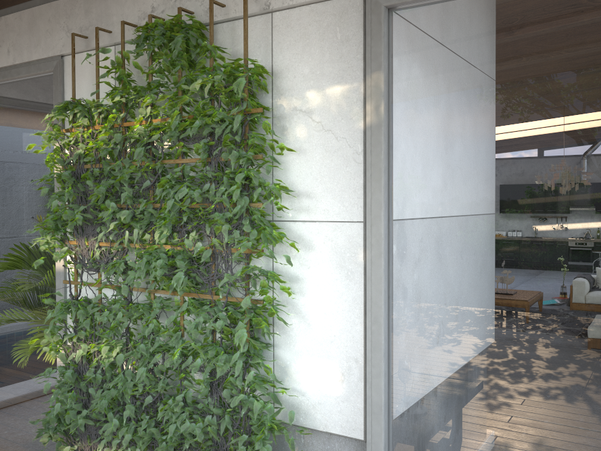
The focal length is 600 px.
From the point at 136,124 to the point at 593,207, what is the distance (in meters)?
2.14

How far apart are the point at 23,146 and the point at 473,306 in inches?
118

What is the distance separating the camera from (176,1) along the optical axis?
3024 millimetres

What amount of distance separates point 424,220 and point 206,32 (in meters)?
1.46

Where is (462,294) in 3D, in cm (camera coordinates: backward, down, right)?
(-236, 27, 64)

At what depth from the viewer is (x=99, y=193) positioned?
9.84 feet

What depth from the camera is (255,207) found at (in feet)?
8.74

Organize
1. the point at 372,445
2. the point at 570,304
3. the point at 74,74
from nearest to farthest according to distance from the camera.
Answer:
the point at 570,304, the point at 372,445, the point at 74,74

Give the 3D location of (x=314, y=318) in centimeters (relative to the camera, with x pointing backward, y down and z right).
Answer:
(-270, 42, 6)

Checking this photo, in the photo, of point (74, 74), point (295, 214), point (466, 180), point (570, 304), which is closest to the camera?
point (570, 304)

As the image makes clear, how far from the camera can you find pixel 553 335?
2193 millimetres

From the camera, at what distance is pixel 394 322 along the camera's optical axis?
8.26 ft

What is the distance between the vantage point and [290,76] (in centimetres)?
272

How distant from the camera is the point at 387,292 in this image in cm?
252

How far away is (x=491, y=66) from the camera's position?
2.27 metres

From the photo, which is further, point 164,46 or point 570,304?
point 164,46

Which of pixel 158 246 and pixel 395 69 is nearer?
pixel 395 69

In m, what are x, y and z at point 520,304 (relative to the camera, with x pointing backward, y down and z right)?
(-2.25, 0.29, 0.82)

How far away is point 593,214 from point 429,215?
0.59m

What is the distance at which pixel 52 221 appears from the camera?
330 centimetres

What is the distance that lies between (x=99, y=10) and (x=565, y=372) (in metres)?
2.94

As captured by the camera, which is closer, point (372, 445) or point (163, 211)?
point (372, 445)

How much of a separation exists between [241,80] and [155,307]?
1.18 meters
